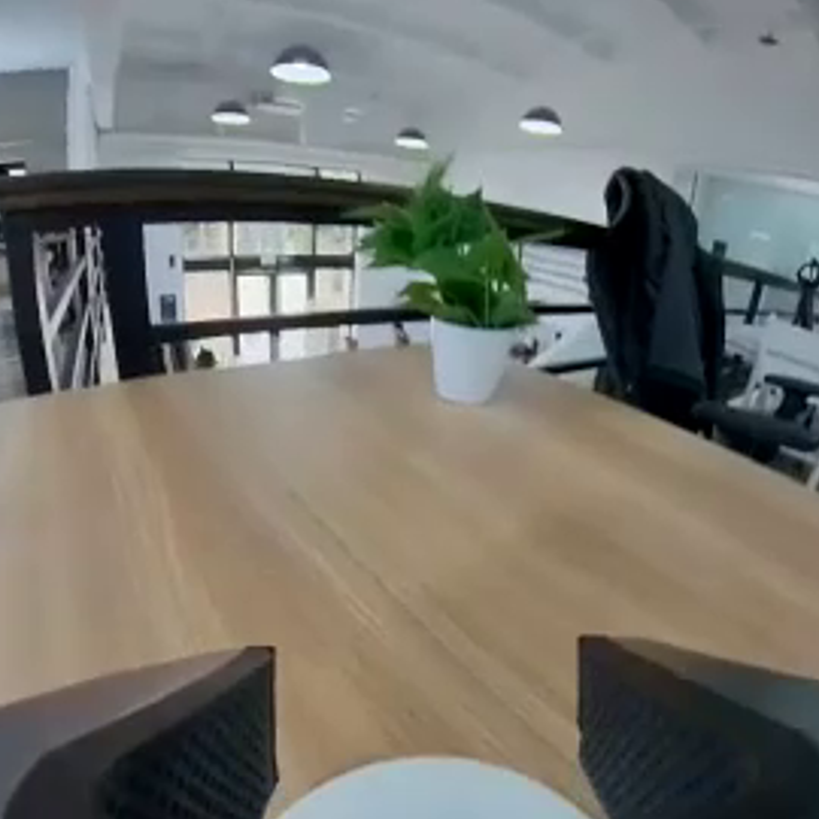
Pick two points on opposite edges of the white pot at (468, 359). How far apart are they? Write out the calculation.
True size: about 8.9 cm
Opposite edges: (433, 359), (506, 368)
Size in pixels = sqrt((506 - 433)^2 + (368 - 359)^2) = 74 px
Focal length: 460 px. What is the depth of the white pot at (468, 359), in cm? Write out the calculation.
Distance from the camera = focal length * true size / size in pixels = 460 * 8.9 / 74 = 55.3 cm
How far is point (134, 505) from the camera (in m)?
0.318
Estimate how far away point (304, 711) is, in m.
0.198
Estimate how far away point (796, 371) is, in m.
1.346
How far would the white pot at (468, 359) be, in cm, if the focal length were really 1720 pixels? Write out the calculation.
Distance from the camera = focal length * true size / size in pixels = 1720 * 8.9 / 74 = 206.9 cm
